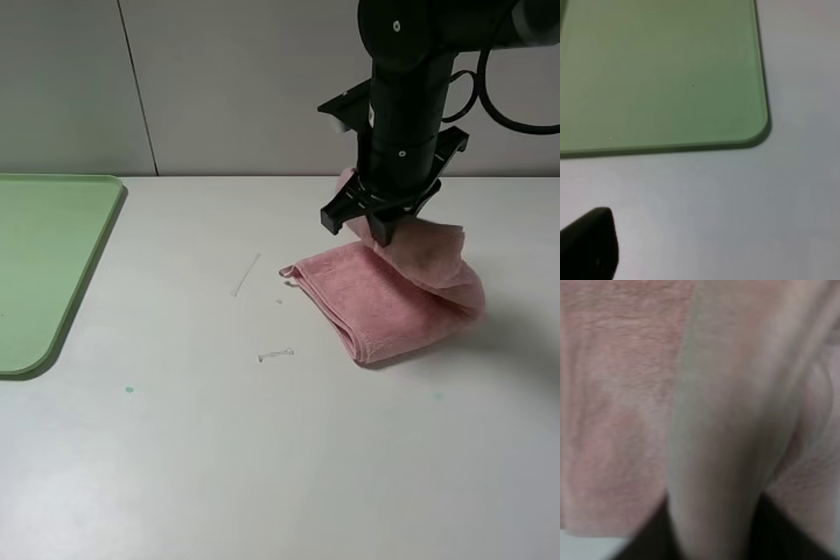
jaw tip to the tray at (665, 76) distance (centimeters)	34.9
